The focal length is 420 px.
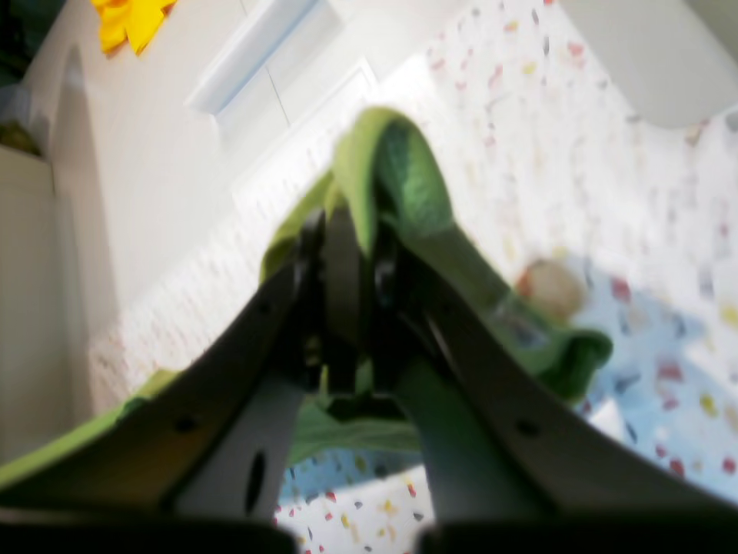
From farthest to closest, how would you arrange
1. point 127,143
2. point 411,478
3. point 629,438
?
point 127,143 > point 411,478 > point 629,438

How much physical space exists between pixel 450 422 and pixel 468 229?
0.320 m

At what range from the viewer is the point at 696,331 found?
280mm

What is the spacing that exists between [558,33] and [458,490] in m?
0.400

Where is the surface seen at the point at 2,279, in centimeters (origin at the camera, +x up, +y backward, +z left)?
(-0.5, -75.4, 68.0)

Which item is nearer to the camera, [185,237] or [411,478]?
[411,478]

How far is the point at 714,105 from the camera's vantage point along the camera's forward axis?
290 mm

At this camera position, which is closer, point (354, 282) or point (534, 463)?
point (534, 463)

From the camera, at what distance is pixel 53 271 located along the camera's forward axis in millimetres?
830

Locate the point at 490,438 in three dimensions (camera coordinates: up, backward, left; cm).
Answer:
(-2.2, -5.8, -1.7)

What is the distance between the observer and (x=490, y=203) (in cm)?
37.0

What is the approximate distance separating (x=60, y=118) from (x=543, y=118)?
1.110 m

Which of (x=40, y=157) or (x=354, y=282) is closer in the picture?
(x=354, y=282)

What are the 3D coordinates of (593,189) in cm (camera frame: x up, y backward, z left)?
(6.6, -32.5, -17.0)

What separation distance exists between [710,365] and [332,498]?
33.2 cm

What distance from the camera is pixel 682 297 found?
0.940 ft

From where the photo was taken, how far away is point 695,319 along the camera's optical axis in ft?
0.924

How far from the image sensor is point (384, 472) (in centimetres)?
38.8

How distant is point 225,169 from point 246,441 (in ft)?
1.914

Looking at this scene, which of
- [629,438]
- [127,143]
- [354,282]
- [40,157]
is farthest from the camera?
[40,157]

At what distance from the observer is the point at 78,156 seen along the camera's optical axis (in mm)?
884

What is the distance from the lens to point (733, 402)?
0.872 feet

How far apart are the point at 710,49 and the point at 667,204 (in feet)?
0.364
